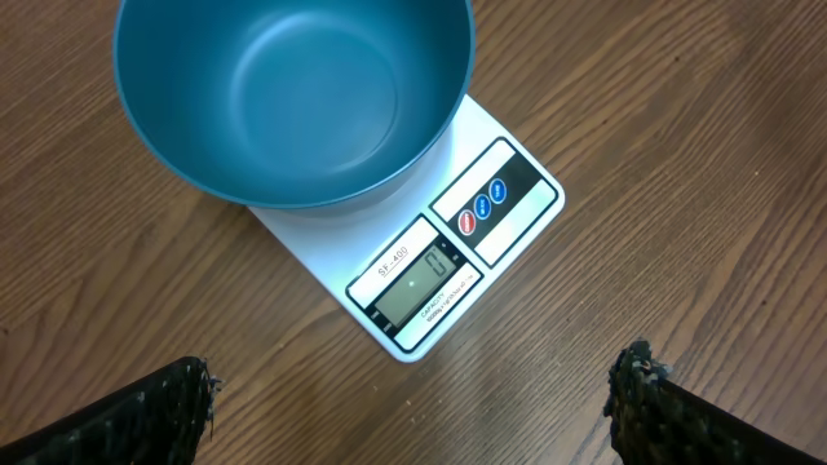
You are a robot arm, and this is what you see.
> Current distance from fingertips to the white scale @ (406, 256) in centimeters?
16.3 cm.
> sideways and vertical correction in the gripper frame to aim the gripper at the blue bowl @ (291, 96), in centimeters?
Left: 7.5 cm; up: 3.5 cm.
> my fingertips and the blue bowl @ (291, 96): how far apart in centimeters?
21.3 cm.
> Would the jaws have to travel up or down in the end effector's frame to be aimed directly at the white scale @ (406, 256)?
Down.
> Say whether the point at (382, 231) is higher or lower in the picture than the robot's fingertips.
Higher.
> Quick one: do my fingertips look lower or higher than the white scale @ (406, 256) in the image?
Lower.
